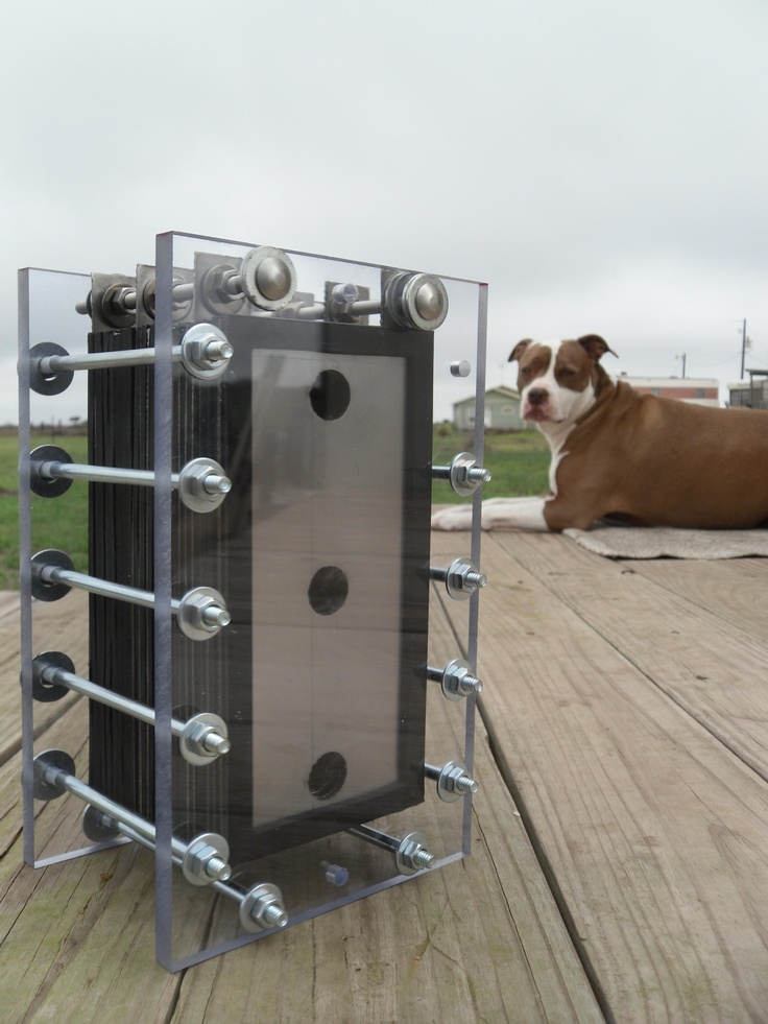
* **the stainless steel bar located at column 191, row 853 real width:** 0.007m
